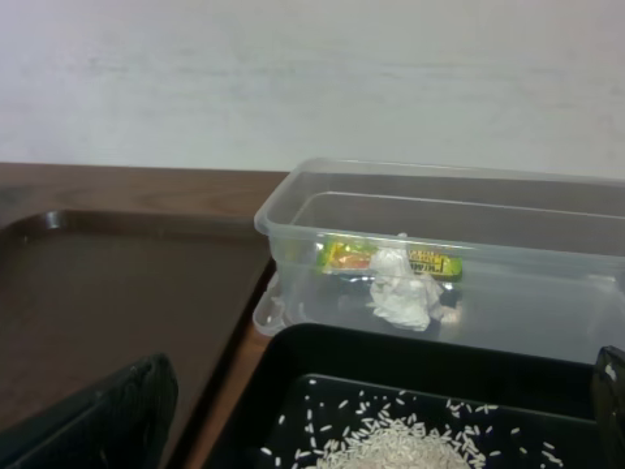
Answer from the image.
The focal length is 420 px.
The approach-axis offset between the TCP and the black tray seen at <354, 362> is 152 mm.
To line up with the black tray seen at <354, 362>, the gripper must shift left.
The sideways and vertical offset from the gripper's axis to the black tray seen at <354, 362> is 15 mm left and 128 mm down.
